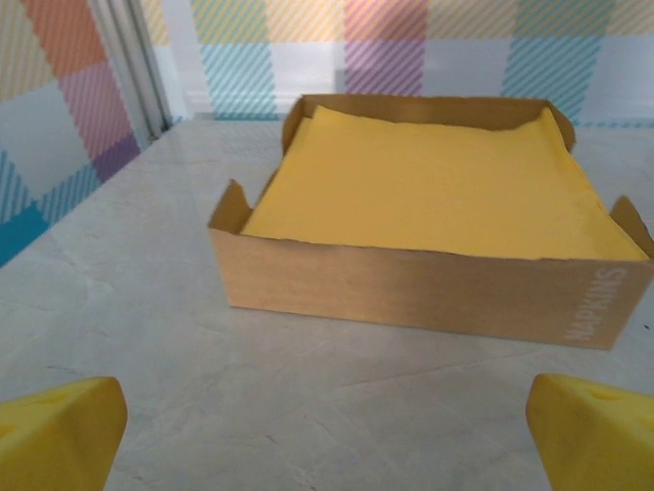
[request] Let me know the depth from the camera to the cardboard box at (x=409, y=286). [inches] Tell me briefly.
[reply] 7.7 inches.
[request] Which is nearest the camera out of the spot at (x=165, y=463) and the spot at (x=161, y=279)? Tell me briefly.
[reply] The spot at (x=165, y=463), it seems.
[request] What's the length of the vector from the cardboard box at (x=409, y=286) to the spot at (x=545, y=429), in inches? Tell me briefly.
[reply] I get 4.3 inches.
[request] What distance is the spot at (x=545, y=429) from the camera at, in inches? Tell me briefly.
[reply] 3.4 inches.
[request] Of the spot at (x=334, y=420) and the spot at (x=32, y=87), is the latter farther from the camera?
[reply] yes
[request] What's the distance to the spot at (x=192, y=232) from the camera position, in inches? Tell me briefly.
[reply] About 11.8 inches.
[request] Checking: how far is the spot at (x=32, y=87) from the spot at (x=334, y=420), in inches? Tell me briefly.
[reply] Close to 15.9 inches.
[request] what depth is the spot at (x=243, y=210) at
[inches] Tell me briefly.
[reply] I'd say 10.0 inches.
